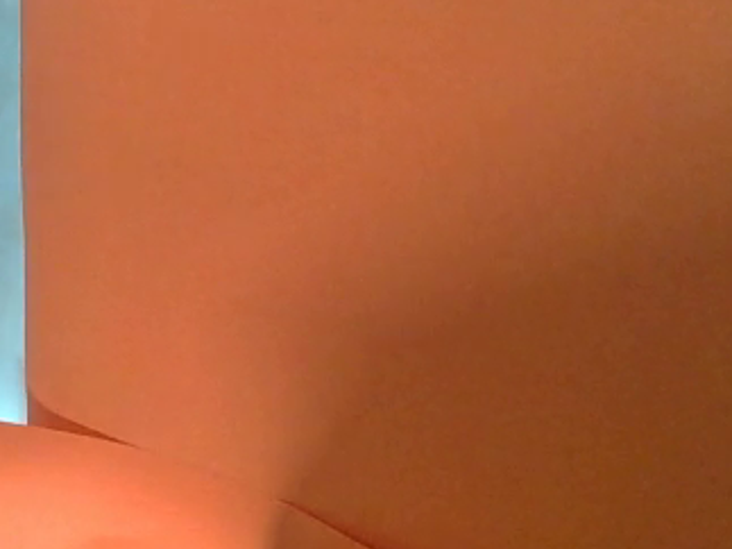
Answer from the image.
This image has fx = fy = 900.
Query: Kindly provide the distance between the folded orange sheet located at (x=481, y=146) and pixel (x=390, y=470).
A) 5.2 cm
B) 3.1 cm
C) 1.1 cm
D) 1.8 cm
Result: B
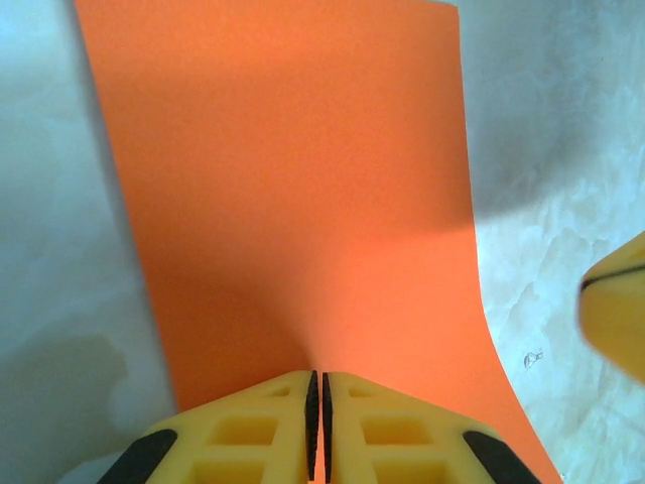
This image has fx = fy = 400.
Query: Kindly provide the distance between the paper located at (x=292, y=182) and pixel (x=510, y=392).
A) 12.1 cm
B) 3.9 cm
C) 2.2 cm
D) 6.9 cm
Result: A
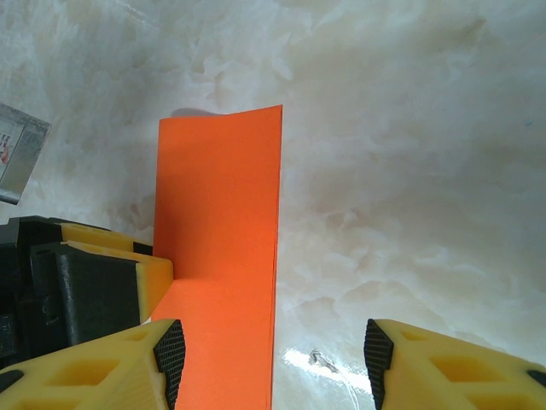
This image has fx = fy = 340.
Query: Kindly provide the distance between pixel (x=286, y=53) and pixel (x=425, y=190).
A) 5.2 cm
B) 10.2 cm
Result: B
